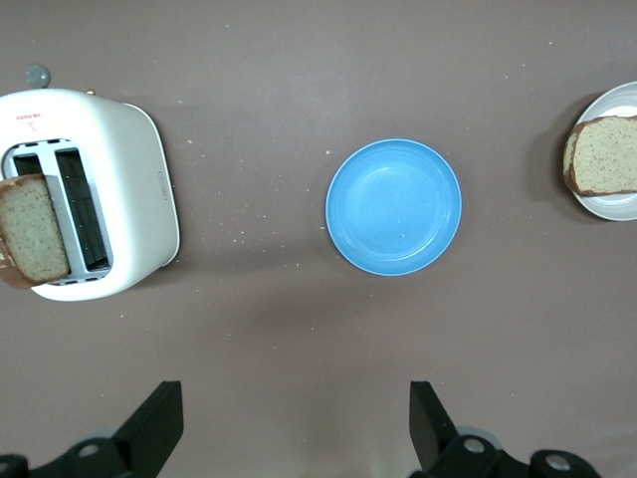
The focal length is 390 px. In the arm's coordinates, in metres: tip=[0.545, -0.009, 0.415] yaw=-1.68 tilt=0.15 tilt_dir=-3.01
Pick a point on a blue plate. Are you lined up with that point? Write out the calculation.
Blue plate: pixel (394, 198)
Going straight down, the gripper lands at: (304, 219)
Offset right in the picture ≈ 0.134 m
Offset up in the picture ≈ 0.029 m
Picture right, in the arm's axes = (cos(yaw), sin(yaw)) = (cos(-1.68), sin(-1.68)) = (-0.109, -0.994)
Picture up, in the arm's axes = (-sin(yaw), cos(yaw)) = (0.994, -0.109)
Move = offset right * picture right + offset up * picture up = 0.134 * (-0.109, -0.994) + 0.029 * (0.994, -0.109) = (0.014, -0.136) m
New position = tip + move = (0.545, -0.009) + (0.014, -0.136) = (0.559, -0.145) m
Length of the move = sqrt(0.014^2 + (-0.136)^2) = 0.137 m
Lined up (within 0.02 m)? 0.137 >= 0.02, so no
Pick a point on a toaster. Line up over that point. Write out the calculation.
Toaster: pixel (96, 148)
Going straight down, the gripper lands at: (304, 219)
Offset right in the picture ≈ -0.208 m
Offset up in the picture ≈ 0.107 m
Picture right, in the arm's axes = (cos(yaw), sin(yaw)) = (cos(-1.68), sin(-1.68)) = (-0.109, -0.994)
Picture up, in the arm's axes = (-sin(yaw), cos(yaw)) = (0.994, -0.109)
Move = offset right * picture right + offset up * picture up = -0.208 * (-0.109, -0.994) + 0.107 * (0.994, -0.109) = (0.129, 0.195) m
New position = tip + move = (0.545, -0.009) + (0.129, 0.195) = (0.674, 0.186) m
Length of the move = sqrt(0.129^2 + 0.195^2) = 0.234 m
Lined up already (within 0.02 m)? 0.234 >= 0.02, so no
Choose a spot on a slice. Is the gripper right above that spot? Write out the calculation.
Slice: pixel (34, 259)
Going straight down, the gripper lands at: (304, 219)
Offset right in the picture ≈ -0.258 m
Offset up in the picture ≈ 0.004 m
Picture right, in the arm's axes = (cos(yaw), sin(yaw)) = (cos(-1.68), sin(-1.68)) = (-0.109, -0.994)
Picture up, in the arm's axes = (-sin(yaw), cos(yaw)) = (0.994, -0.109)
Move = offset right * picture right + offset up * picture up = -0.258 * (-0.109, -0.994) + 0.004 * (0.994, -0.109) = (0.032, 0.256) m
New position = tip + move = (0.545, -0.009) + (0.032, 0.256) = (0.577, 0.247) m
Length of the move = sqrt(0.032^2 + 0.256^2) = 0.258 m
Lined up (within 0.02 m)? 0.258 >= 0.02, so no
